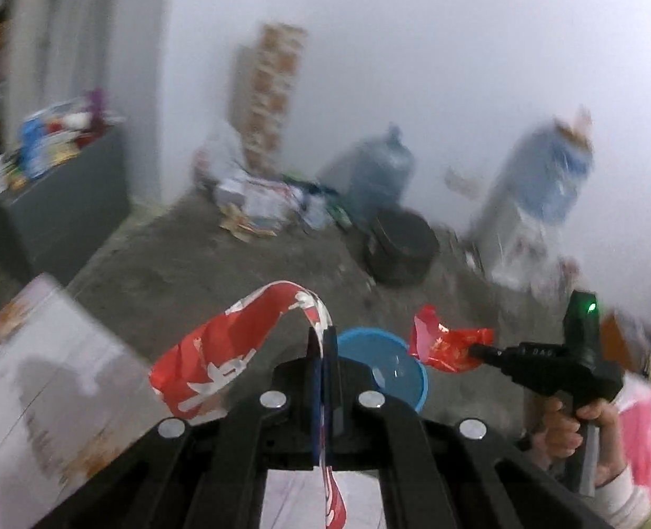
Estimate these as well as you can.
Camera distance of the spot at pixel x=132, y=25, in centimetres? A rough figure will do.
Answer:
about 78 cm
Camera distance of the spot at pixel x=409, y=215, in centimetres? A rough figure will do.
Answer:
about 129 cm
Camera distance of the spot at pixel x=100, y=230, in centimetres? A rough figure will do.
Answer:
about 101 cm
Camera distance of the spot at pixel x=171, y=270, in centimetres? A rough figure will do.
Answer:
about 106 cm
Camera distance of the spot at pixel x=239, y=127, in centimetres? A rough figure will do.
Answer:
about 147 cm
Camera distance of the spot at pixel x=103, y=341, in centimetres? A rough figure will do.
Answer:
about 33 cm
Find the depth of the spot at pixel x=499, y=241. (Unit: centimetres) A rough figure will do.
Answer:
about 140 cm
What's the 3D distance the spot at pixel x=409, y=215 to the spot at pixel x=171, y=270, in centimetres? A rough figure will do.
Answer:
about 94 cm
